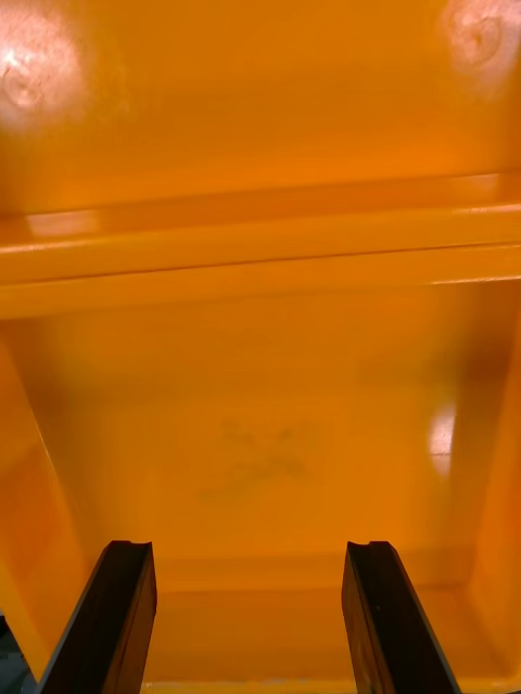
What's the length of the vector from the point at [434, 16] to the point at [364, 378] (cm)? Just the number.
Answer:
18.0
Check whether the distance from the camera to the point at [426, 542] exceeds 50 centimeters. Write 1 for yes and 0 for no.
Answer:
0
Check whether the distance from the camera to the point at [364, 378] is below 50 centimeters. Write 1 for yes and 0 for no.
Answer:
1
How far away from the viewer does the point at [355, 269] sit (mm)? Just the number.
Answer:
166
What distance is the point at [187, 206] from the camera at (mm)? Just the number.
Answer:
203
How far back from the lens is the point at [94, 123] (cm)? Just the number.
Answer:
20.4
